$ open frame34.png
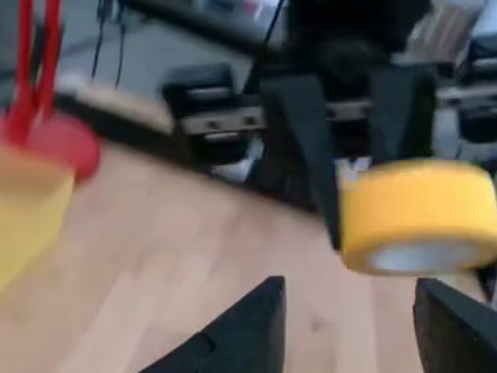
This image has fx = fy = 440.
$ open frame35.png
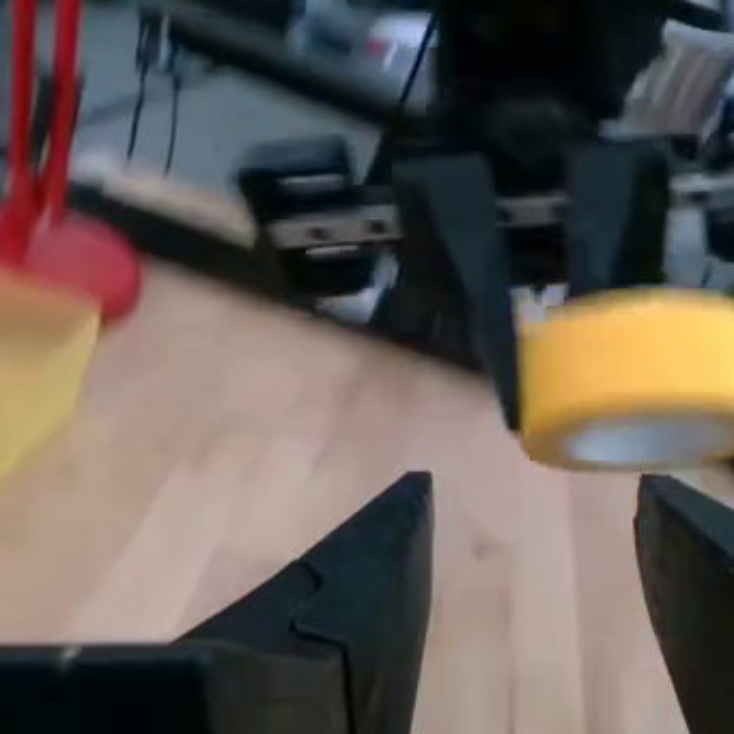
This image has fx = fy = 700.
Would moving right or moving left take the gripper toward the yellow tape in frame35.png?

right

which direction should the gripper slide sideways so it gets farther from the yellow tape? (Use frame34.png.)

left

